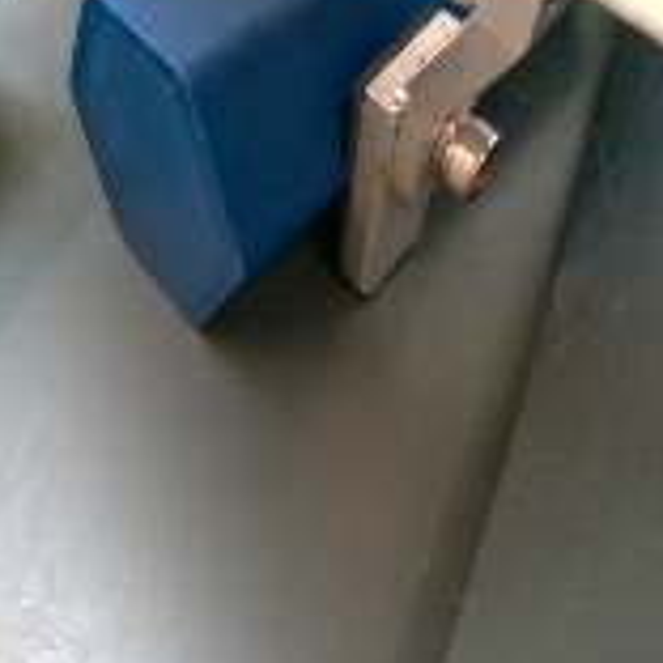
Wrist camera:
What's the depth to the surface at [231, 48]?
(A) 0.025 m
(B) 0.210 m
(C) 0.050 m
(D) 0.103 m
D
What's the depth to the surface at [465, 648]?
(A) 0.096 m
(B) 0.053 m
A
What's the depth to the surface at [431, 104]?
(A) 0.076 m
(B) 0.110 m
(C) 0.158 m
B
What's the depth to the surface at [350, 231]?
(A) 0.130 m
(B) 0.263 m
A
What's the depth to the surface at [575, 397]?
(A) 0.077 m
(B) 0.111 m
B
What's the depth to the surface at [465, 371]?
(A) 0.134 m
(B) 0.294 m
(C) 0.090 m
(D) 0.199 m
A
